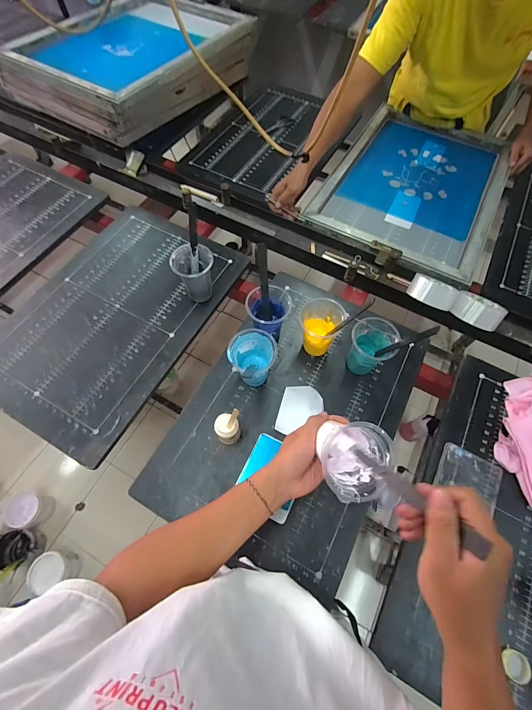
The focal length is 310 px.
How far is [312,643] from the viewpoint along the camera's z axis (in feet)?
1.081

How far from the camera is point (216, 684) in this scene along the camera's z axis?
228 millimetres

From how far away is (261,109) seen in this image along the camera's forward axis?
1063 mm

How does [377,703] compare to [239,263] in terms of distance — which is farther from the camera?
[239,263]

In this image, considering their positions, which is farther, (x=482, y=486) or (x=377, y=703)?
(x=482, y=486)

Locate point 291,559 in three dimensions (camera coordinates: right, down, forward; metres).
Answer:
(0.044, 0.345, 0.530)

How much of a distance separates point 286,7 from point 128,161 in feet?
4.347

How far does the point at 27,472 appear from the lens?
1.304 metres

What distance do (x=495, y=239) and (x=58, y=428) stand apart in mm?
1189

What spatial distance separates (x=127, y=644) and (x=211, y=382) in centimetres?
45.0

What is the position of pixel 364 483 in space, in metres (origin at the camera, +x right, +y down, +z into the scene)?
(0.120, 0.157, 0.384)

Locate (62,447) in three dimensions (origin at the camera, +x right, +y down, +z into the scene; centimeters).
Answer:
(-38.7, 17.5, 59.8)

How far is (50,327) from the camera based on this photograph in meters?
0.713

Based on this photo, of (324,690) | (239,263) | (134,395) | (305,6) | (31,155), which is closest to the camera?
(324,690)

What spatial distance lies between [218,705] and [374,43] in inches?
46.71

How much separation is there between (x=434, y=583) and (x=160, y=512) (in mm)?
452

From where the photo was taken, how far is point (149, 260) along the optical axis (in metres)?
0.798

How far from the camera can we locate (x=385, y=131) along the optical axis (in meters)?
1.035

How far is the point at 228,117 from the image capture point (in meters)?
1.060

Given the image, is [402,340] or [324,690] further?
[402,340]

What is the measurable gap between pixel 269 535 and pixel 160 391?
1.020 m

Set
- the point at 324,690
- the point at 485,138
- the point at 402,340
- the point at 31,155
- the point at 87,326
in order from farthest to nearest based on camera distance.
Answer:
the point at 31,155
the point at 485,138
the point at 87,326
the point at 402,340
the point at 324,690

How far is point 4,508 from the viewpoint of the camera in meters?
1.175
